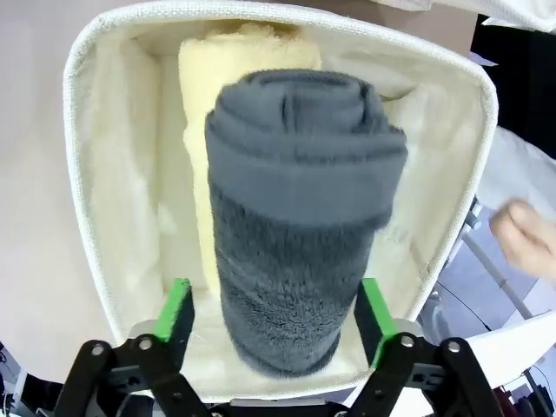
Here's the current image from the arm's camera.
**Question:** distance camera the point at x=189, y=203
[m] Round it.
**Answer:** 0.27

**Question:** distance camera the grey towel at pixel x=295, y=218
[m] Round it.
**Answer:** 0.11

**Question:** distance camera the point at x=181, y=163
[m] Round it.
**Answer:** 0.25

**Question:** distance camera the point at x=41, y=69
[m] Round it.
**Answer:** 0.18

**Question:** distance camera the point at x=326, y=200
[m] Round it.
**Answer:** 0.10

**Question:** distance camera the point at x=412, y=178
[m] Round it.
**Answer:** 0.24

